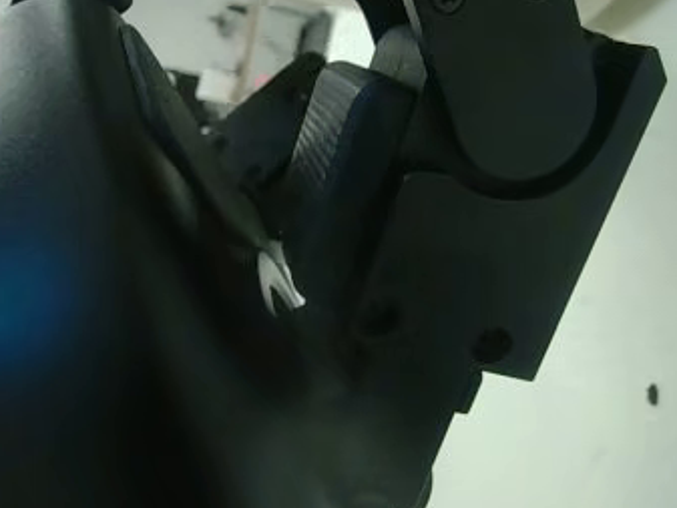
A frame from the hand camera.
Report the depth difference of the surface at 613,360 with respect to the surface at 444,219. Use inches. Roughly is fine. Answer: Roughly 4 inches.
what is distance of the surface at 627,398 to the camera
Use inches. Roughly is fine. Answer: Close to 7 inches.
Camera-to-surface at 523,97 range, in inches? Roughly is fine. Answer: Its depth is about 3 inches.
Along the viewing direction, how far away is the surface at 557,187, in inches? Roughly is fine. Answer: The surface at 557,187 sits about 3 inches away.
